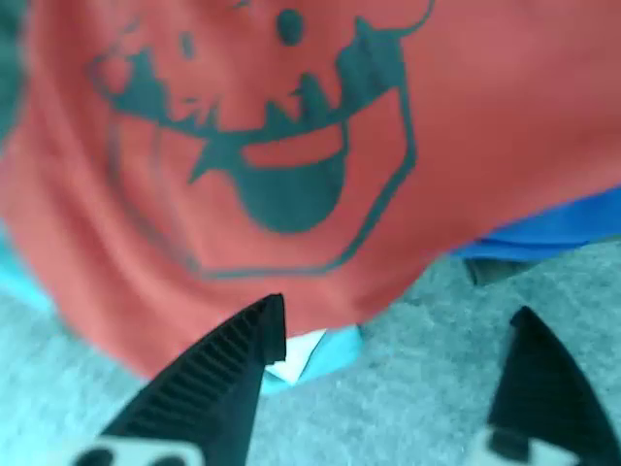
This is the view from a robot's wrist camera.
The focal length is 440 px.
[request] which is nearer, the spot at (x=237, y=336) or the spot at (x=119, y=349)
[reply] the spot at (x=237, y=336)
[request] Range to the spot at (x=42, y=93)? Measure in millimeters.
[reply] 220mm
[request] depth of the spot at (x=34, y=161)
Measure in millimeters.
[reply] 226mm
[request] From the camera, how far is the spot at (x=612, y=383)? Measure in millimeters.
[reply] 220mm
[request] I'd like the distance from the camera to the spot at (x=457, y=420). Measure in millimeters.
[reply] 237mm
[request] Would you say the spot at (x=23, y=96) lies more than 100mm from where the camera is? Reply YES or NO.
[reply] YES
